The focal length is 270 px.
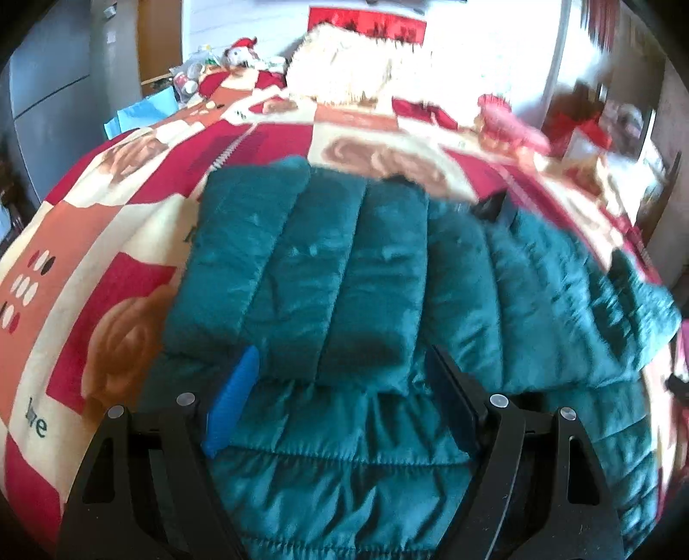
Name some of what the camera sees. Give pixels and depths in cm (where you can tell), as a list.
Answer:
- cream pillow (357, 64): 71.6 cm
- dark teal quilted puffer jacket (327, 275): 14.8 cm
- toy (243, 51)

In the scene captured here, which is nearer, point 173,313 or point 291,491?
point 291,491

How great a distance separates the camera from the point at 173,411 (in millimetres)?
64

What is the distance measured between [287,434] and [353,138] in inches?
18.87

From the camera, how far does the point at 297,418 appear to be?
11.8 cm

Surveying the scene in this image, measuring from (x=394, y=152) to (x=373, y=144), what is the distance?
45 millimetres

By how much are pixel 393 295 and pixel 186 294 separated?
12.3cm

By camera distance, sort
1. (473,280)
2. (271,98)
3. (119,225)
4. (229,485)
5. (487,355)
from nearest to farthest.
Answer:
(229,485), (487,355), (473,280), (119,225), (271,98)

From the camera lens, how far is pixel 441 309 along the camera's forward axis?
0.14 metres

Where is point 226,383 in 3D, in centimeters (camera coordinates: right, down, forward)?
(-4.1, 3.6, 8.3)

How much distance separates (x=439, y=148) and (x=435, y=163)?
9.1cm

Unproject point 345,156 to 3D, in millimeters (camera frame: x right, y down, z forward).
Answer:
(7, -195, 382)

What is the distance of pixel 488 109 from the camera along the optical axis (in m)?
0.77

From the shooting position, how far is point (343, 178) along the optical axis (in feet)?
0.68

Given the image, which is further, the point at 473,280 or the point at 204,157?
the point at 204,157

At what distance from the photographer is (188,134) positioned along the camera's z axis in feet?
1.42

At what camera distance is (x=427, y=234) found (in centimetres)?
17.2

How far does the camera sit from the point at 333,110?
0.66 metres
